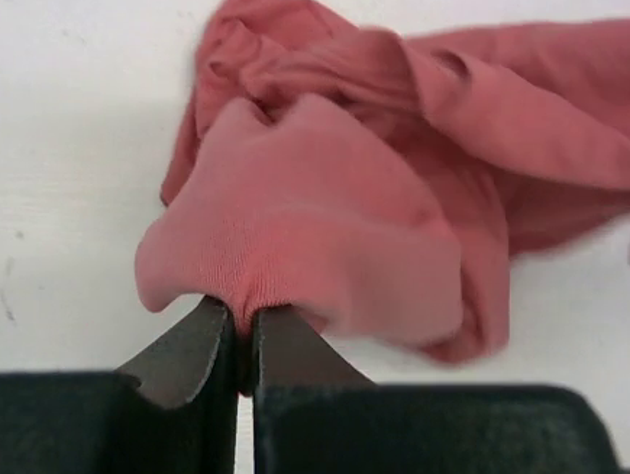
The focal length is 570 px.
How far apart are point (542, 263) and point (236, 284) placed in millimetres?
408

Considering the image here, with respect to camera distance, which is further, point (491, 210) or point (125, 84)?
point (125, 84)

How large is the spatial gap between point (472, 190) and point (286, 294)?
263mm

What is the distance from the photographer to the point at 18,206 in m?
0.380

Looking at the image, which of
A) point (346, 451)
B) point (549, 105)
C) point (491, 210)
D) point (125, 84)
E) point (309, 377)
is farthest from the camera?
point (125, 84)

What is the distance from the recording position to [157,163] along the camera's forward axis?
0.407 meters

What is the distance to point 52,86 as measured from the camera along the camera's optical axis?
1.293 ft

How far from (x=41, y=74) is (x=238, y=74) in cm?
14.4

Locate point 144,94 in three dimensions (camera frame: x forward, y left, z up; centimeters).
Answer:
(41.0, 12.8, 10.6)

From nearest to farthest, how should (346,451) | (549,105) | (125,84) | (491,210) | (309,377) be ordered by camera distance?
(346,451), (309,377), (549,105), (491,210), (125,84)

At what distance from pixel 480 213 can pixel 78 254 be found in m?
0.273

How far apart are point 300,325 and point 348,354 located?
32.7 cm

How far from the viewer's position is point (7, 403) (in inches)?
1.27

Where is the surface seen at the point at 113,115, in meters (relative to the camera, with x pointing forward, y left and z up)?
(0.403, 0.148, 0.090)

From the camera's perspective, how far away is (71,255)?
1.264 feet

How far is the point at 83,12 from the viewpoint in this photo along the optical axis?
406mm

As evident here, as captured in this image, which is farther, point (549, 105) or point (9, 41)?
point (9, 41)

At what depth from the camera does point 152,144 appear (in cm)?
40.8

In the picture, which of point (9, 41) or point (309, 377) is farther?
point (9, 41)

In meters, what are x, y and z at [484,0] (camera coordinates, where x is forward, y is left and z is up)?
(0.495, -0.149, 0.208)

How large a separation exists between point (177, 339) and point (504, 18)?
19.30 inches

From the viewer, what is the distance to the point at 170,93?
1.364 feet

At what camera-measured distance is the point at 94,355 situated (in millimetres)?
382
